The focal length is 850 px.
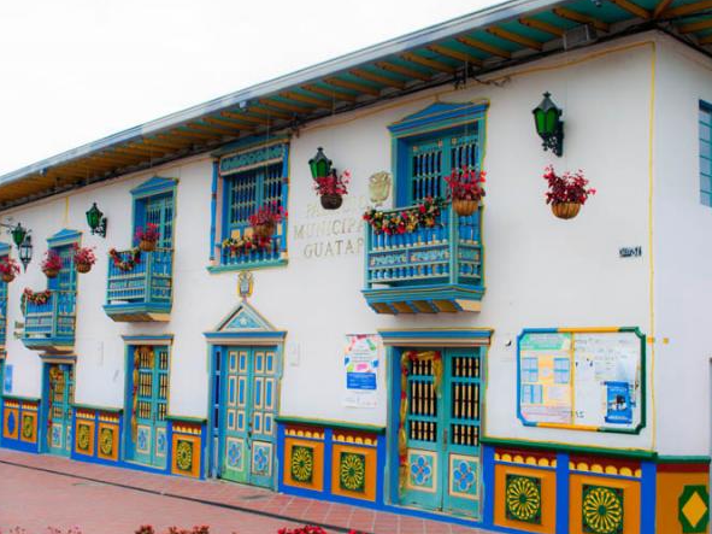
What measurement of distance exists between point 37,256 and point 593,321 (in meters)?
16.0

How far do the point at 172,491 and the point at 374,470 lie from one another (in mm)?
4143

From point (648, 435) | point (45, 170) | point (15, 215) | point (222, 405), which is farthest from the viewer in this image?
point (15, 215)

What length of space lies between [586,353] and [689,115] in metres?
3.32

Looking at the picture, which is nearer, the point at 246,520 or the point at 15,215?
the point at 246,520

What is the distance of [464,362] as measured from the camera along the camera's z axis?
1228 centimetres

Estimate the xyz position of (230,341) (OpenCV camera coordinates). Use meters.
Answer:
(-2.35, 1.40, 15.92)

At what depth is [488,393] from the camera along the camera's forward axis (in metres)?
11.7

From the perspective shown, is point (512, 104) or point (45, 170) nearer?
point (512, 104)

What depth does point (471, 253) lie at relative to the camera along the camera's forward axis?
11836mm

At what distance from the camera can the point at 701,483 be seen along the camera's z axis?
1042 centimetres

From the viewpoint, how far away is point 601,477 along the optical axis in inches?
407

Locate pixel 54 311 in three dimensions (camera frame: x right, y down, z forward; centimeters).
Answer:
(-711, 105, 1996)

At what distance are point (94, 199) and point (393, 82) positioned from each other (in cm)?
982

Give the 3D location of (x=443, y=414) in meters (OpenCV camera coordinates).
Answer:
(1.27, 2.13, 12.36)

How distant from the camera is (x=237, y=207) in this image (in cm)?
1654

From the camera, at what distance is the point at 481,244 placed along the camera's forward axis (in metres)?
12.0

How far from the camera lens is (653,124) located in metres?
10.5

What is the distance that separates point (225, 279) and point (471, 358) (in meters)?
5.98

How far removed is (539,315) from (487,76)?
3.51m

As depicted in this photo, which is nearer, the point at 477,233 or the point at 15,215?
the point at 477,233

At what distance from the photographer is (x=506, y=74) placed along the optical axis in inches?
473

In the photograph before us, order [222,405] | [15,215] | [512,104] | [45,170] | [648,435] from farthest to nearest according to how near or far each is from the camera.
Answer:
[15,215]
[45,170]
[222,405]
[512,104]
[648,435]
